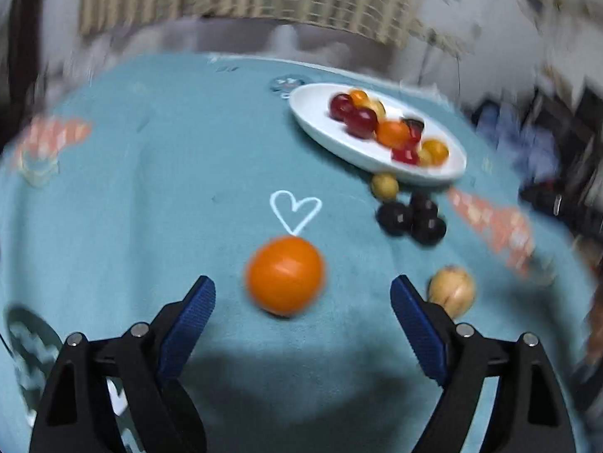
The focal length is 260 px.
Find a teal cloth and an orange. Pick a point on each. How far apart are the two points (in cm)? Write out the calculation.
Teal cloth: pixel (324, 396), depth ~ 10.7 cm
Orange: pixel (285, 275), depth ~ 12.2 cm
Difference across the image ~ 6.8 cm
Depth difference = 12.2 - 10.7 = 1.5 cm
Distance = sqrt(difference across the image**2 + depth difference**2) = sqrt(6.8**2 + 1.5**2) = 7.0 cm
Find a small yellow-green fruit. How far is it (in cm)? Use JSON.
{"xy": [384, 187], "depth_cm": 23.1}
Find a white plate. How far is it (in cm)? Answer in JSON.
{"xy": [310, 100], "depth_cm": 34.8}
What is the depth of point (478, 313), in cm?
15.9
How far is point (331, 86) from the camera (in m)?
0.383
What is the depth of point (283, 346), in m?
0.127
